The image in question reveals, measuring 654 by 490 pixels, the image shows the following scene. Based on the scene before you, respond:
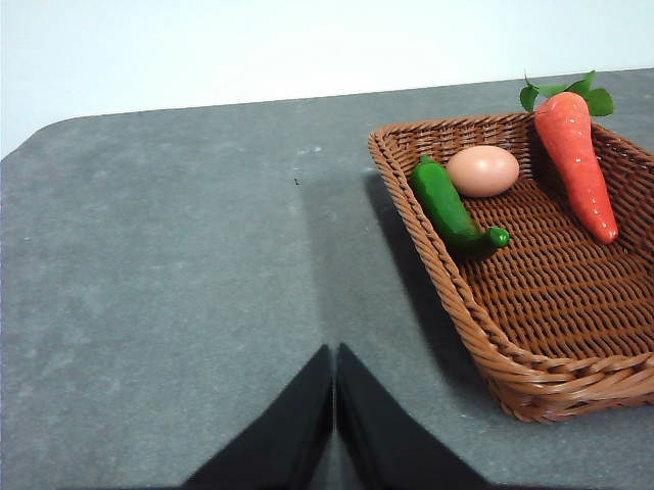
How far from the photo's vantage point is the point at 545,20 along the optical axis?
715 millimetres

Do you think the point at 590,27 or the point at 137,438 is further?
the point at 590,27

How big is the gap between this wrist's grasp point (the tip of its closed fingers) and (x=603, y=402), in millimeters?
147

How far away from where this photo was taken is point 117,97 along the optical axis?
27.01 inches

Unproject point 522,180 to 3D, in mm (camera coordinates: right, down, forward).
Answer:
(171, -60, 423)

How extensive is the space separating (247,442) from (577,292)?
277 mm

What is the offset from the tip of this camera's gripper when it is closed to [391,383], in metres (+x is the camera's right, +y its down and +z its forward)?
(0.031, 0.048, 0.140)

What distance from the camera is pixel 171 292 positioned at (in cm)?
34.0

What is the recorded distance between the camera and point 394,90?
0.738 metres

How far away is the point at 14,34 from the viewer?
62.1cm

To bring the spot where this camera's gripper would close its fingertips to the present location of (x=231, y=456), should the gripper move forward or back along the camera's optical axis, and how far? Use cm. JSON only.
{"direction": "back", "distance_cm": 5.0}

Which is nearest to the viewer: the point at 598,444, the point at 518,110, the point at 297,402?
the point at 297,402

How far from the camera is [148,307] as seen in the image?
327mm

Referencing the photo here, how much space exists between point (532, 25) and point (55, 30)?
688 mm

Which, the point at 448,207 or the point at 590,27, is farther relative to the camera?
the point at 590,27

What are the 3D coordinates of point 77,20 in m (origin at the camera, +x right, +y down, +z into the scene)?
(-0.346, -0.302, 0.624)

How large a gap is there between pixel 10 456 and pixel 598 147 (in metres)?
0.449

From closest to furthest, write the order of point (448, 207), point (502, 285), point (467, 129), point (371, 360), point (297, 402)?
point (297, 402) < point (371, 360) < point (502, 285) < point (448, 207) < point (467, 129)

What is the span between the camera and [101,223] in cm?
42.9

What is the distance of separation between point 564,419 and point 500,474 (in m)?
0.044

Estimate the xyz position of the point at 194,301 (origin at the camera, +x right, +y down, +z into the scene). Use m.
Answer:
(-0.100, 0.040, 0.330)

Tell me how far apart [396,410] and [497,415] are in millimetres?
181

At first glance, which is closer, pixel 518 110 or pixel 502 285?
pixel 502 285

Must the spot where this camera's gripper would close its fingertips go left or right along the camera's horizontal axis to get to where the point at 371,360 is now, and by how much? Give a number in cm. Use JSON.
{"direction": "right", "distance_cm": 2.1}

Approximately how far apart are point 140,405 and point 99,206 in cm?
26.5

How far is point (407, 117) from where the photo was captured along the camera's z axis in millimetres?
628

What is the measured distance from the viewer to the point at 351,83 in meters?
0.725
